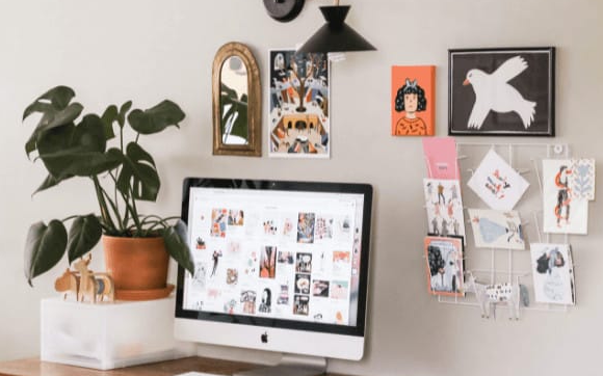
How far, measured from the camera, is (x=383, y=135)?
2.86m

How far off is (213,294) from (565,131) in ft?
3.22

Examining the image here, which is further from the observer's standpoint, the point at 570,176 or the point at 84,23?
the point at 84,23

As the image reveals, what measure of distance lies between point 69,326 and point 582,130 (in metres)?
1.39

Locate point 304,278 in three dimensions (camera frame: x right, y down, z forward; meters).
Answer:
(0.01, 0.23, 2.80)

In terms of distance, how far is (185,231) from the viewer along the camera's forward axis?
2.97 meters

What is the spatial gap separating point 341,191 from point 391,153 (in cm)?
18

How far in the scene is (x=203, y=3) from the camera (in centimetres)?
312

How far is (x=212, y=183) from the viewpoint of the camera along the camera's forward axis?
2.97 meters

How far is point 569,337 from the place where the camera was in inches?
104

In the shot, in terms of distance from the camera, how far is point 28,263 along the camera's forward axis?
2.86m

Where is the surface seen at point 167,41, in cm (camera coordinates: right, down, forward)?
(-38, -42, 318)

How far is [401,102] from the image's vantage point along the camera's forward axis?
2824 millimetres

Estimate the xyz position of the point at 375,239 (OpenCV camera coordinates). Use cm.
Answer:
(19, 13, 289)

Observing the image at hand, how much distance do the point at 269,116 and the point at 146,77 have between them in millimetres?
432

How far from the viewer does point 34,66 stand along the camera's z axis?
3429 millimetres

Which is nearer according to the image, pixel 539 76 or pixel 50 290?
pixel 539 76

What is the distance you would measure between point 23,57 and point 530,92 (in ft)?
5.30

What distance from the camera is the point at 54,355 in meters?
2.96

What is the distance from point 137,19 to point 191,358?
983 millimetres
